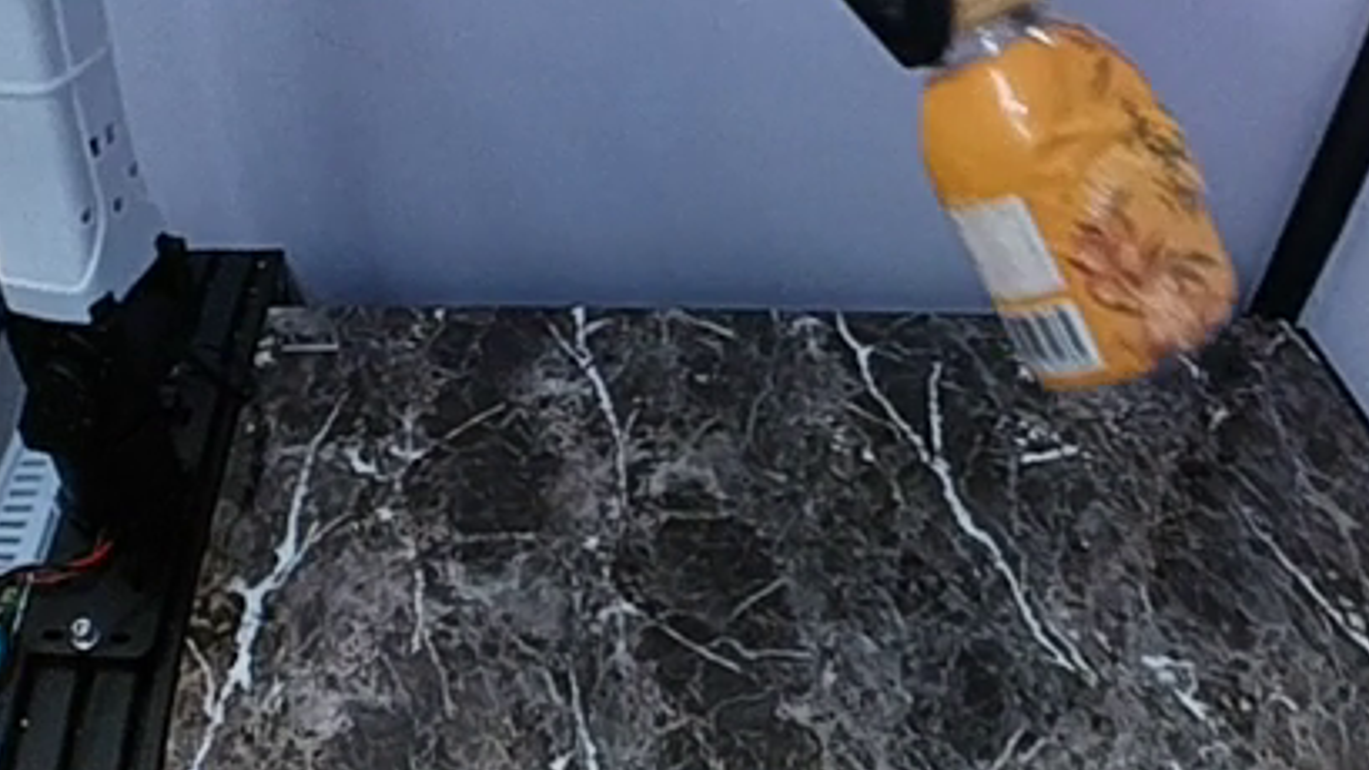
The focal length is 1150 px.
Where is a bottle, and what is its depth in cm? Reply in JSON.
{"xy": [1066, 175], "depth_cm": 28.7}
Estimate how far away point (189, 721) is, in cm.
42.1
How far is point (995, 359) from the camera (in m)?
0.711
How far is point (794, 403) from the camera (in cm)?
64.7
